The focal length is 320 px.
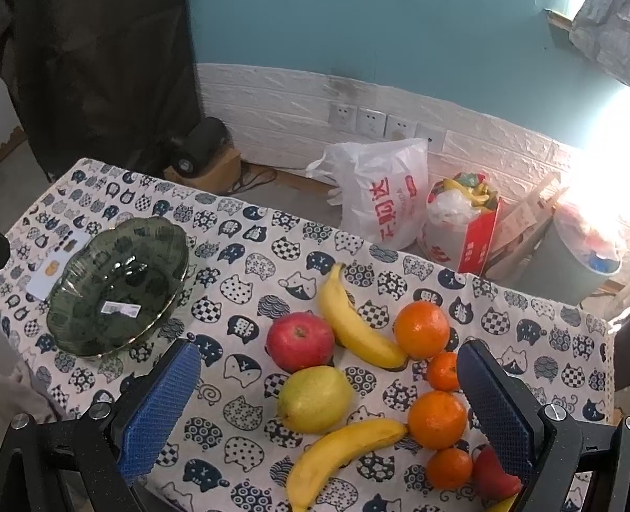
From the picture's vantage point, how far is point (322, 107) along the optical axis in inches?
35.15

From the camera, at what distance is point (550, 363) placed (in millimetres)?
337

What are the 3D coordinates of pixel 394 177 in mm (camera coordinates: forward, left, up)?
(805, -203, 202)

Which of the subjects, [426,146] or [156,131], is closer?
[426,146]

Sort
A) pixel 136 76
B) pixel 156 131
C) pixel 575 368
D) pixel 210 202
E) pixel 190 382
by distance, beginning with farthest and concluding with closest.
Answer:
1. pixel 156 131
2. pixel 136 76
3. pixel 210 202
4. pixel 575 368
5. pixel 190 382

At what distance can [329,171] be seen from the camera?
2.852ft

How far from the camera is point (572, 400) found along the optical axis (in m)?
0.296

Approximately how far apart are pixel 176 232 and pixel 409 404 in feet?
1.246

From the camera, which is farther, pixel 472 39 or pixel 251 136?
pixel 251 136

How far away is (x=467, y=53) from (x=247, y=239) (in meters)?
0.664

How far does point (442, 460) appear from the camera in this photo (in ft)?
0.848

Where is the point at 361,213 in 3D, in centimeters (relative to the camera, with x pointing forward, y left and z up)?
(83.2, -12.0, 11.0)

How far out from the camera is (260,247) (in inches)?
17.67

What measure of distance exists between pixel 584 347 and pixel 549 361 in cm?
6.9

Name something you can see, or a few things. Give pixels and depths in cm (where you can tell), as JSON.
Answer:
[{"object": "dark green glass plate", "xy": [75, 329]}, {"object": "red apple", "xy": [301, 340], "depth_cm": 32.4}, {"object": "red carton", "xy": [475, 235], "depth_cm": 70.5}, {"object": "yellow-green pear", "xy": [314, 398], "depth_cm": 28.1}]

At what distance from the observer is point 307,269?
440 mm

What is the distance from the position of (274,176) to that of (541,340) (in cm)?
102.1

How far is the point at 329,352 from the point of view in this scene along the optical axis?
0.338 m
